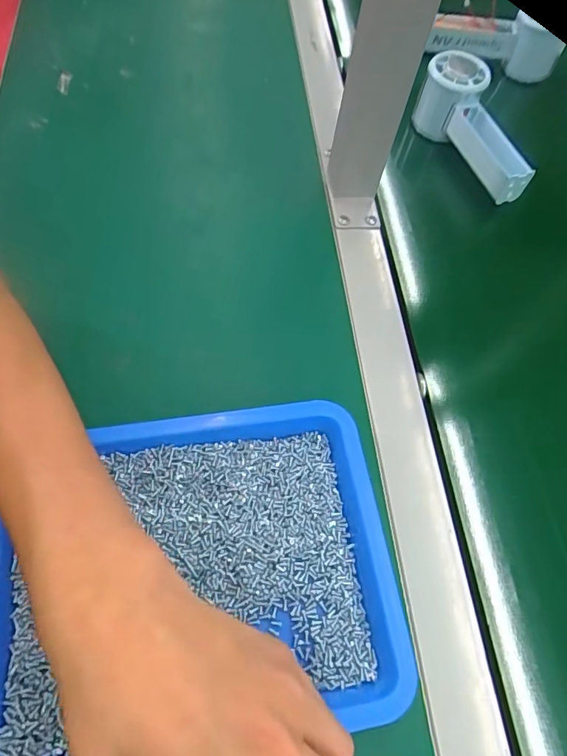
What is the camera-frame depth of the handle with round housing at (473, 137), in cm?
42.7
